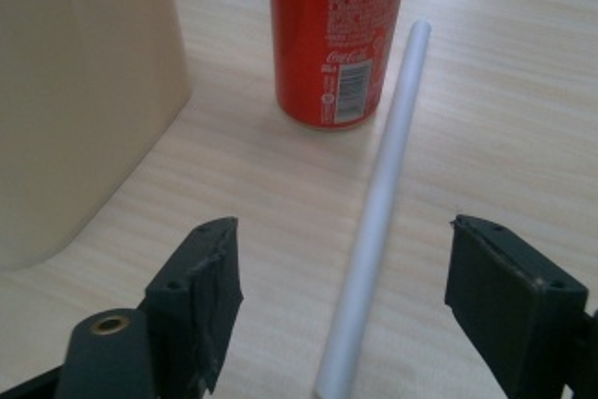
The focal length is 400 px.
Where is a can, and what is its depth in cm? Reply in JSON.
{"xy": [333, 28], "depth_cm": 15.7}
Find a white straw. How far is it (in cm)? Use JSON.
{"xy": [344, 340], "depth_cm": 15.1}
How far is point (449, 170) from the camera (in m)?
0.197
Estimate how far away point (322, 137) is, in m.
0.206
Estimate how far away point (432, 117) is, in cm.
21.7
